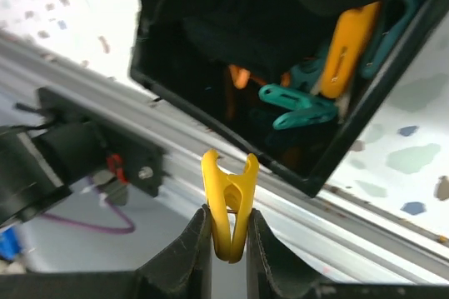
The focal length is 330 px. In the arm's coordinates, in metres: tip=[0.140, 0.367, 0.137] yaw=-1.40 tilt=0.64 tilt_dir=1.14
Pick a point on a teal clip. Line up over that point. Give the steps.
Teal clip: pixel (399, 8)
Where the gripper would land: (231, 216)
Gap right in the picture ≈ 0.040 m
Gap up in the picture ≈ 0.082 m
Picture right, in the arm's axes = (cos(yaw), sin(yaw)) = (cos(-1.40), sin(-1.40)) = (0.170, -0.985)
Picture up, in the arm's axes = (-sin(yaw), cos(yaw)) = (0.985, 0.170)
Move = gap right · picture right + gap up · picture up = 0.040 · (0.170, -0.985) + 0.082 · (0.985, 0.170) = (0.088, -0.025) m
Goal = tip + move = (0.140, 0.367) + (0.088, -0.025) = (0.228, 0.342) m
Distance to move = √(0.088² + (-0.025)²) = 0.091 m
Lined up to begin with (within 0.02 m)? 0.091 ≥ 0.02, so no
